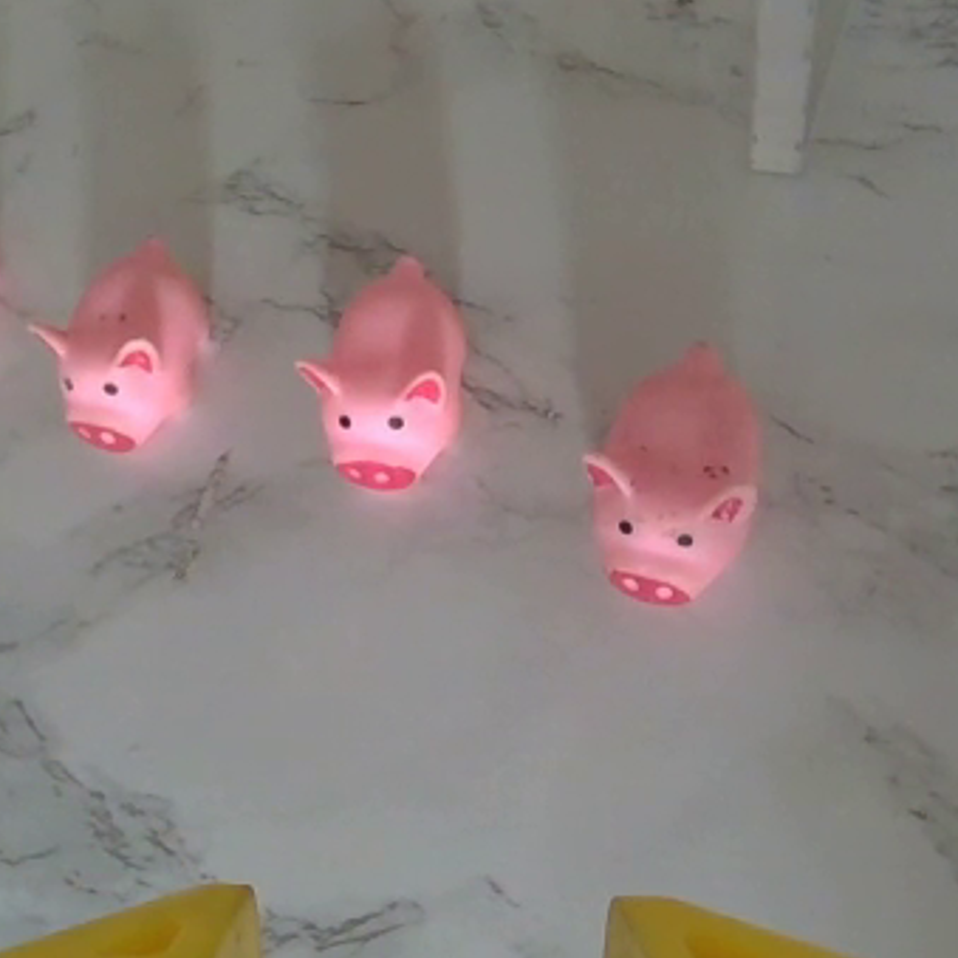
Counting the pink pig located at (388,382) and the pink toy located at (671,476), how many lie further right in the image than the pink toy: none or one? none
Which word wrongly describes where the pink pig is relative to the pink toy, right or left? right
